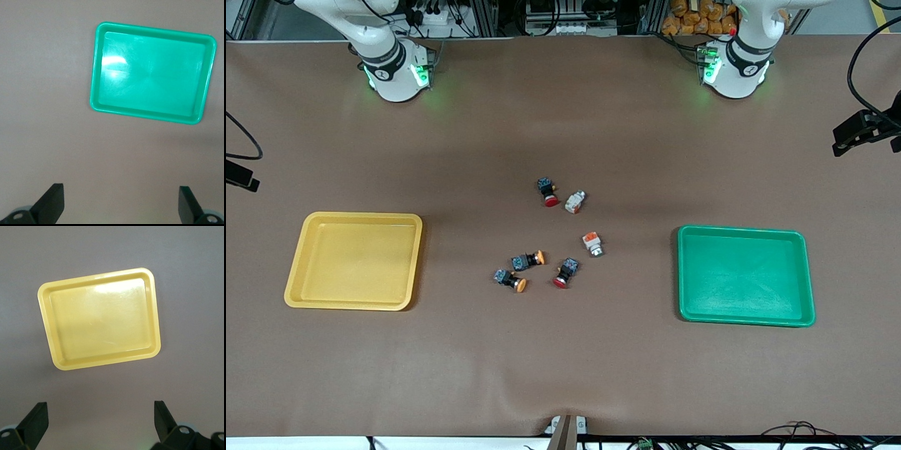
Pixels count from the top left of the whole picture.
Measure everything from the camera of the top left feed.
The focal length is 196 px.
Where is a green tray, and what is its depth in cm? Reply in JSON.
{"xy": [152, 72], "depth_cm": 57.9}
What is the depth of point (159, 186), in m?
0.659
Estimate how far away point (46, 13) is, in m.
0.555
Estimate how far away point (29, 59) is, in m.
0.586
